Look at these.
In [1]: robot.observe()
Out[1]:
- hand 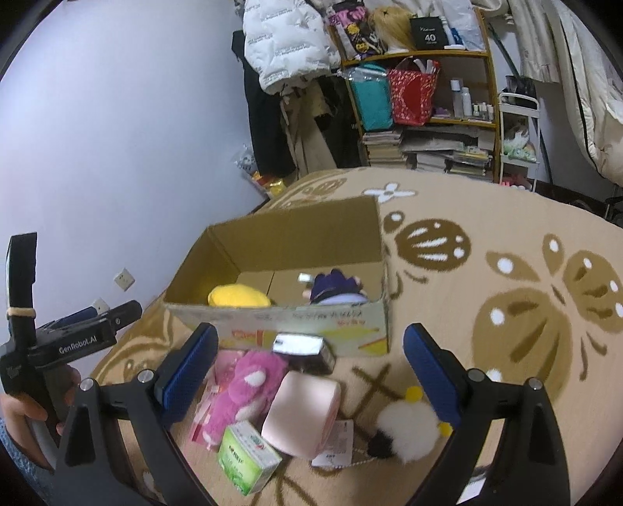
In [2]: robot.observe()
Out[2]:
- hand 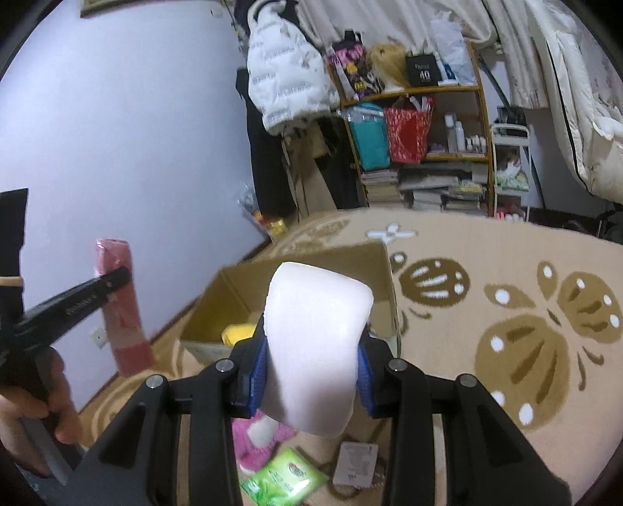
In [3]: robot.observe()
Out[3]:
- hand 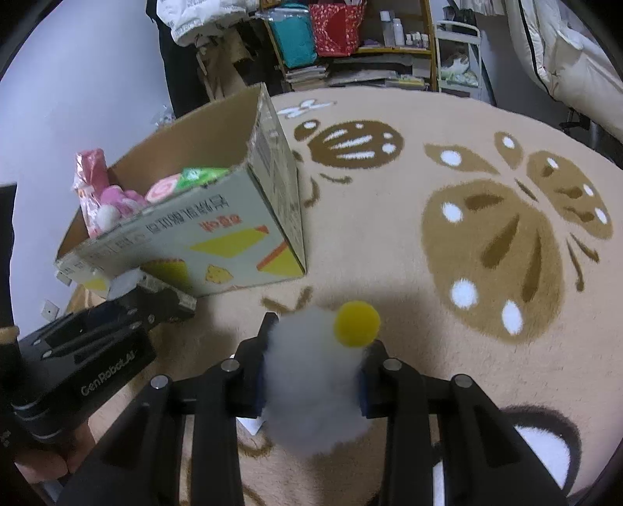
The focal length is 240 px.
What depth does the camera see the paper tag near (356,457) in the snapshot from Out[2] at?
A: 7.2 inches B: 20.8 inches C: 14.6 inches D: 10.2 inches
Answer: A: 7.2 inches
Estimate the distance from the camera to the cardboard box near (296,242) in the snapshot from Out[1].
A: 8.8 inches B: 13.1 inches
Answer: B: 13.1 inches
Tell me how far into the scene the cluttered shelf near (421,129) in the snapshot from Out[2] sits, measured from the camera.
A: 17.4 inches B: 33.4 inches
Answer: B: 33.4 inches
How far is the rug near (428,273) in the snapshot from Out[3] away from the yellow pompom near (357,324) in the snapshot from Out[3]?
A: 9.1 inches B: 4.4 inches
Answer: B: 4.4 inches
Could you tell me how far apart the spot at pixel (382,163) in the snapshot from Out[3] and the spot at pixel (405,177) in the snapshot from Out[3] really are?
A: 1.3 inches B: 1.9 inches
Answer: A: 1.3 inches
